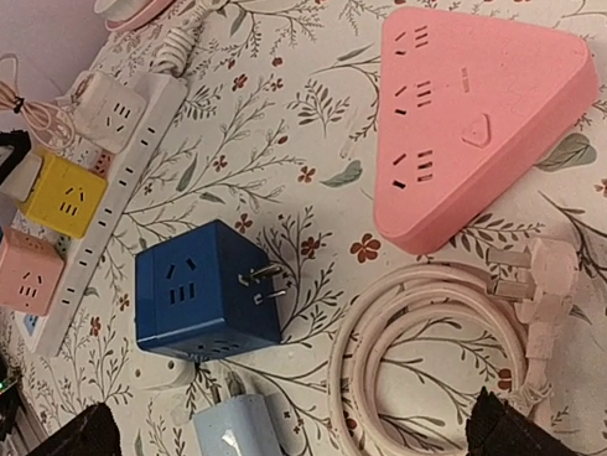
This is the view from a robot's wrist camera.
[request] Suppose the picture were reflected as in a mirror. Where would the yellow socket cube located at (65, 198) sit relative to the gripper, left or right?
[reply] Right.
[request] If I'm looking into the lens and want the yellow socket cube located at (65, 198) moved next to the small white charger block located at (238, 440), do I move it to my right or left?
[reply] Left.
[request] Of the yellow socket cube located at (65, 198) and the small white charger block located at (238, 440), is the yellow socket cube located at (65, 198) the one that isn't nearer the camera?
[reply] Yes.
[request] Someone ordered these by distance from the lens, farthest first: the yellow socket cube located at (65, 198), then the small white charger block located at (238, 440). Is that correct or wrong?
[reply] Correct.
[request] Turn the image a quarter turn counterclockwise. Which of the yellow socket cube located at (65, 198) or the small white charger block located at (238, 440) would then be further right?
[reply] The small white charger block.
